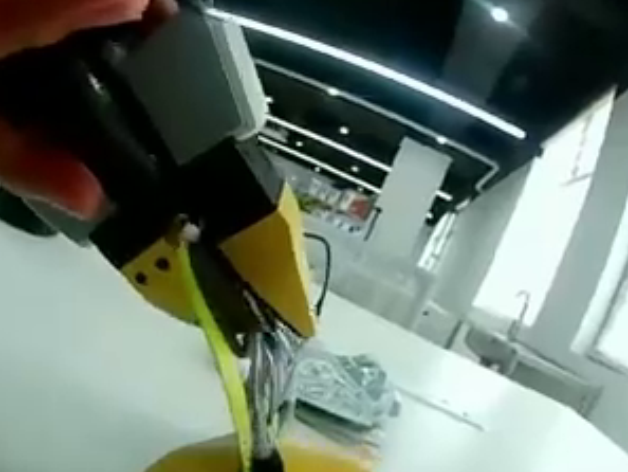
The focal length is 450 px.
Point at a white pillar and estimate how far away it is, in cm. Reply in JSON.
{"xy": [419, 166], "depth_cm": 526.1}
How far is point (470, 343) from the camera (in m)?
2.287
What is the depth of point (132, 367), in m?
0.260
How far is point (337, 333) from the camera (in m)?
0.641
